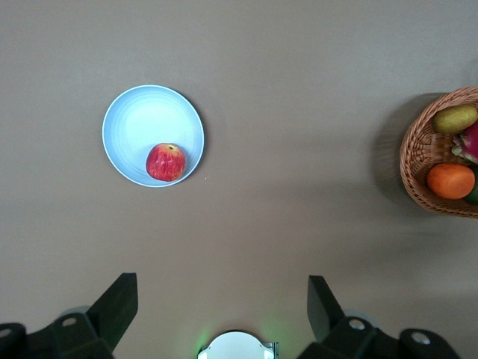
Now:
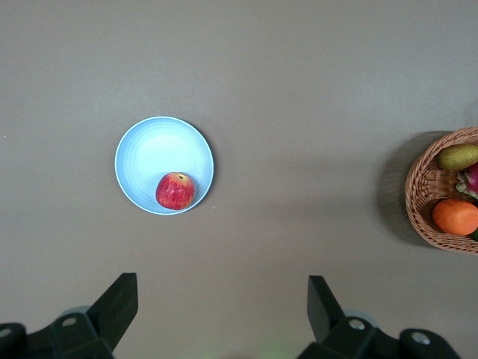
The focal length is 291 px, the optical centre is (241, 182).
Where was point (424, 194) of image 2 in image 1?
[419, 158]
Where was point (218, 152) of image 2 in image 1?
[208, 121]
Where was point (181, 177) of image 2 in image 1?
[171, 148]
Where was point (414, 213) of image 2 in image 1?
[409, 178]
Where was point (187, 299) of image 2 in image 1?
[183, 270]
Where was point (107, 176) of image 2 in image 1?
[95, 150]
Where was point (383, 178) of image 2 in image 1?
[378, 143]
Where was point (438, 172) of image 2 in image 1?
[434, 136]
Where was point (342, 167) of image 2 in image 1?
[336, 134]
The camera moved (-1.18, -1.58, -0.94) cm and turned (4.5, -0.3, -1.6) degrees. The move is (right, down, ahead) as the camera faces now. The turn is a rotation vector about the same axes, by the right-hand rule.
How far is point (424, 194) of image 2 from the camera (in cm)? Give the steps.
Same point in image 1: (419, 158)
Lens distortion: small
Without the rotation = (419, 158) rotated by (-4.5, 0.3, 1.6) degrees = (421, 186)
Disparity in y = 186 - 194 = -8 px, too small to triangulate
Depth by eye ≈ 59.7 cm
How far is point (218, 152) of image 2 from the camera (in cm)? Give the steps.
Same point in image 1: (208, 121)
Lens distortion: small
Without the rotation = (208, 121) rotated by (-4.5, 0.3, 1.6) degrees = (211, 144)
Disparity in y = 144 - 152 = -8 px, too small to triangulate
Depth by eye ≈ 59.7 cm
